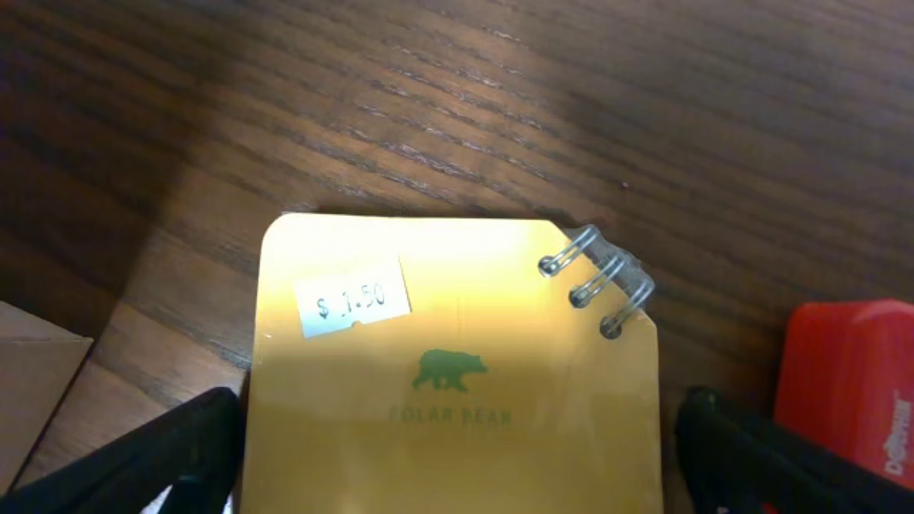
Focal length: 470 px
Looking at the image, how far left or right of the fingertips is the white price sticker seen at (363,297)?
0.7 inches to the left
Self-check: in my camera frame, up or down to aim at the white price sticker seen at (363,297)?
up
What vertical jog, in the gripper frame, puts the fingertips in line with the yellow notebook seen at (454,370)?
0.5 inches up
What's the z-distance of the yellow notebook seen at (454,370) from the camera?
3.6 inches
